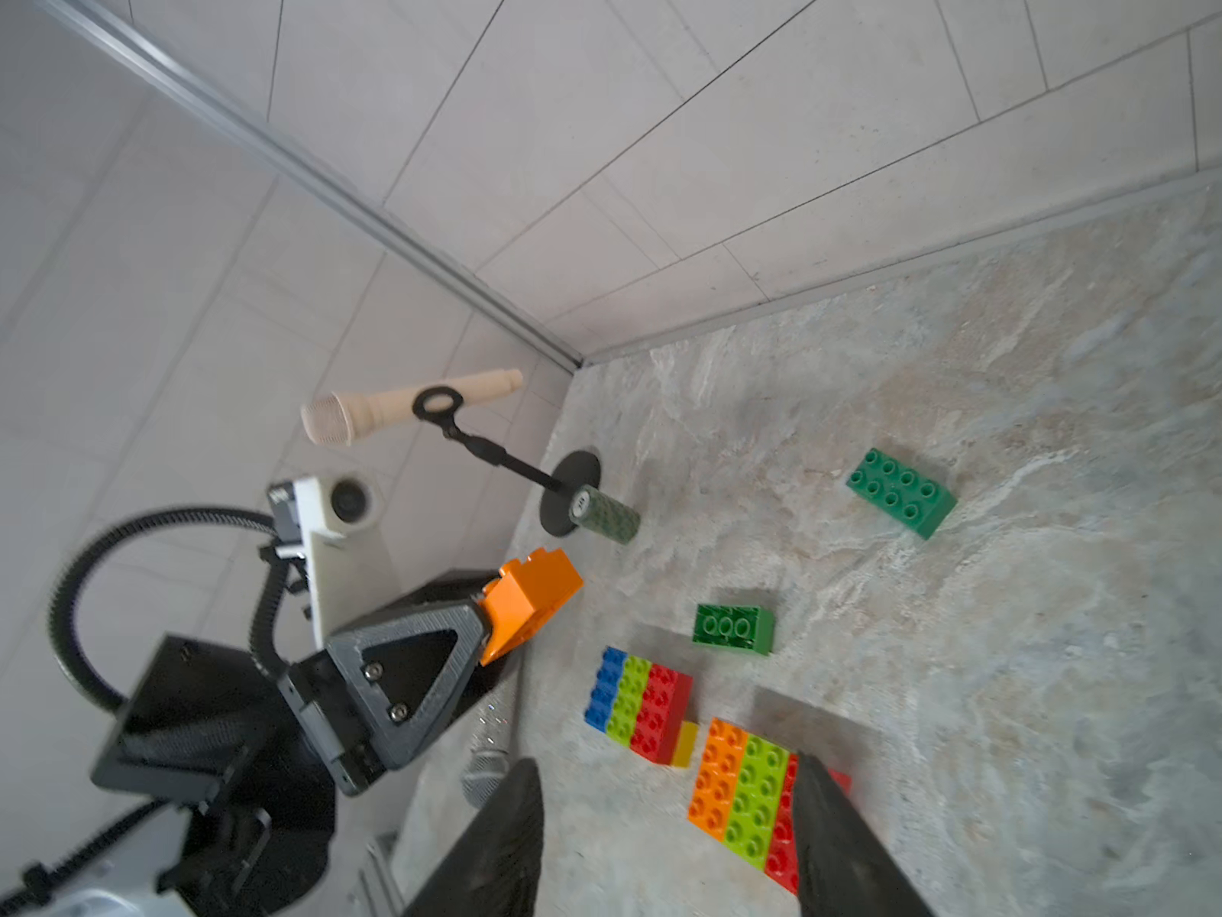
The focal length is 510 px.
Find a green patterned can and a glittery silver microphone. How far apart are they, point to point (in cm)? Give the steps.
Green patterned can: at (597, 513), depth ≈ 54.6 cm
Glittery silver microphone: at (475, 778), depth ≈ 54.0 cm
Gap across the image ≈ 28.7 cm
Depth gap = 54.6 - 54.0 = 0.6 cm
Total distance = sqrt(gap across the image^2 + depth gap^2) = sqrt(28.7^2 + 0.6^2) = 28.7 cm
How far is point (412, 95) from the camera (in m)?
0.49
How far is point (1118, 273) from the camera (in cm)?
33.1
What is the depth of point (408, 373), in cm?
74.6
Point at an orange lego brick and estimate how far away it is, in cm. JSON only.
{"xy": [714, 791], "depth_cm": 34.4}
